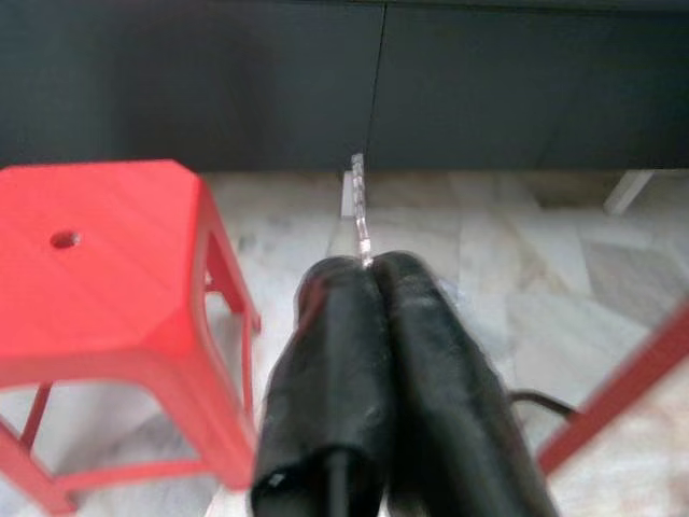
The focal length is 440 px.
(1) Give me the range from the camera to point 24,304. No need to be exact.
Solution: 0.39 m
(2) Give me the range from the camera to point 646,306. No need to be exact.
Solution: 0.93 m
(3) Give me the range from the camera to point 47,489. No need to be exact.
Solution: 0.56 m
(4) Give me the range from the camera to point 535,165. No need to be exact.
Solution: 0.89 m
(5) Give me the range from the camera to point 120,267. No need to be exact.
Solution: 0.42 m
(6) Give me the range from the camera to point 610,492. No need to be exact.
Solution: 0.71 m
